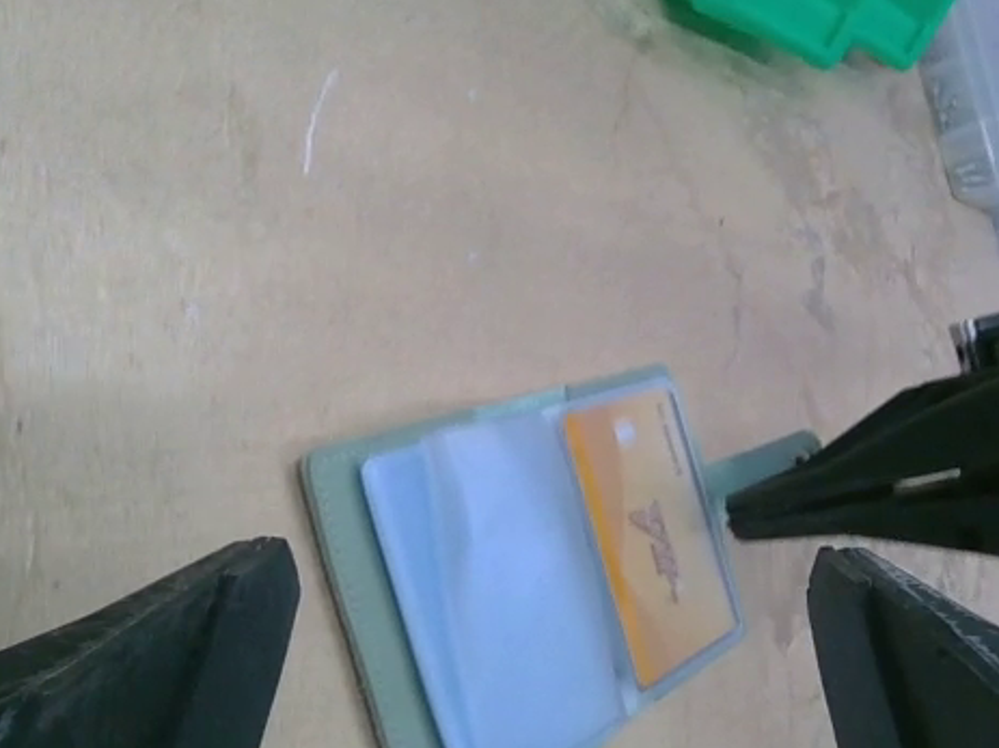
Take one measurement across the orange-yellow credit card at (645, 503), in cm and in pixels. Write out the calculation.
True size ~ 8.7 cm
Edges: (615, 400), (691, 659)
Size in pixels = sqrt((691 - 615)**2 + (659 - 400)**2) = 270 px
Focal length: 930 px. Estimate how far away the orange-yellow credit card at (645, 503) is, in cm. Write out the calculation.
Distance from the camera = focal length * true size / size in pixels = 930 * 8.7 / 270 = 30.0 cm
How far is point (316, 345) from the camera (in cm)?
23.2
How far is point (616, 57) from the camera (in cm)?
36.3
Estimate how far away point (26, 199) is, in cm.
18.7
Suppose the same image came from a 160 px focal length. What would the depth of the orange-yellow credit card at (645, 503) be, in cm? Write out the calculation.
Distance from the camera = focal length * true size / size in pixels = 160 * 8.7 / 270 = 5.2 cm
